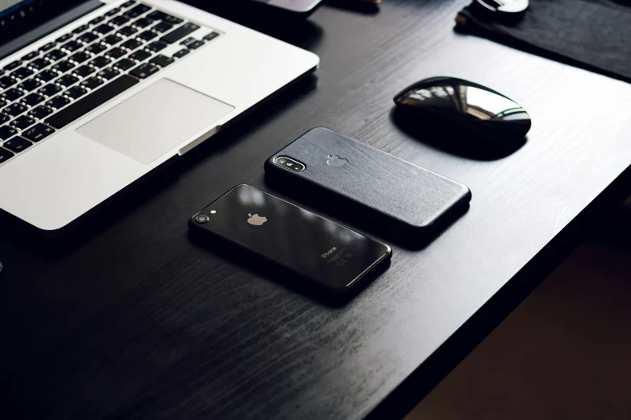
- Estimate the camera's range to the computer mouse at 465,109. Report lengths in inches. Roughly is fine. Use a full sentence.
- Seen from the camera, the computer mouse at 465,109 lies at a depth of 31 in.
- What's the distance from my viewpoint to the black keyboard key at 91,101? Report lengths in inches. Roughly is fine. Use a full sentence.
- Measured from the camera, the black keyboard key at 91,101 is 31 in away.
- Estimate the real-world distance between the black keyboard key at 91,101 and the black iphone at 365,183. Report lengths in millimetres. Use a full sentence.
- The segment joining the black keyboard key at 91,101 and the black iphone at 365,183 has a length of 215 mm.
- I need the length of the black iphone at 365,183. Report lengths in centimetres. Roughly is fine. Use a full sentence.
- A ruler laid along the black iphone at 365,183 would read about 13 cm.
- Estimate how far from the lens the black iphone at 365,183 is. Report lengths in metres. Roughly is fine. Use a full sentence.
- Looking through the camera, the black iphone at 365,183 is about 0.73 m away.
